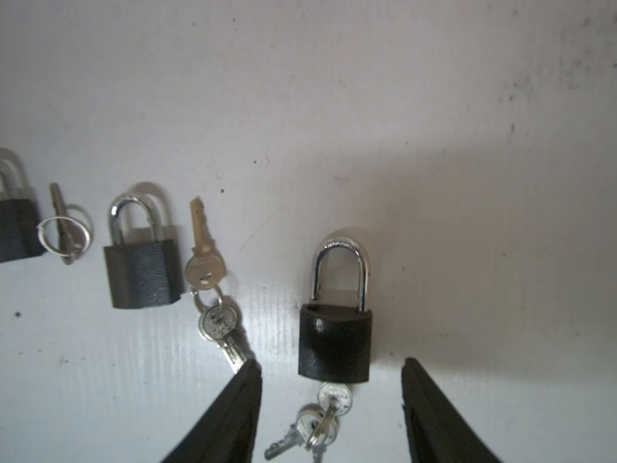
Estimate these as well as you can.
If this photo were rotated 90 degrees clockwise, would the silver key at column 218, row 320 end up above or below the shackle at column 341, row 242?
above
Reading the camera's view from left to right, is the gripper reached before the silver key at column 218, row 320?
no
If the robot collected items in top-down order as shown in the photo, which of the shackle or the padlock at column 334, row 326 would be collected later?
the padlock
